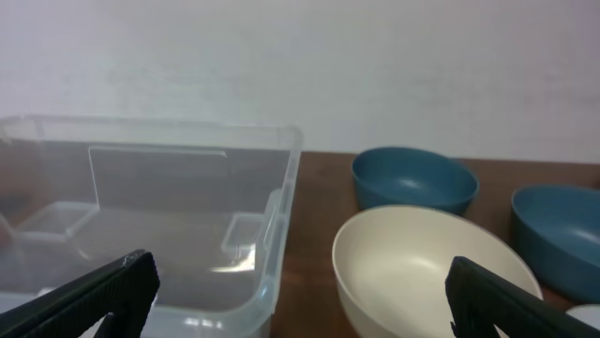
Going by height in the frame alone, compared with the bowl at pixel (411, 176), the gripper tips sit lower.
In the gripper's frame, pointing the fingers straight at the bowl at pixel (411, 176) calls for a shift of 7.1 inches right and 5.7 inches down.
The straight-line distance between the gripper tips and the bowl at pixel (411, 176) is 17.2 inches.
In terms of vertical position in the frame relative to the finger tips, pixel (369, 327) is further down.
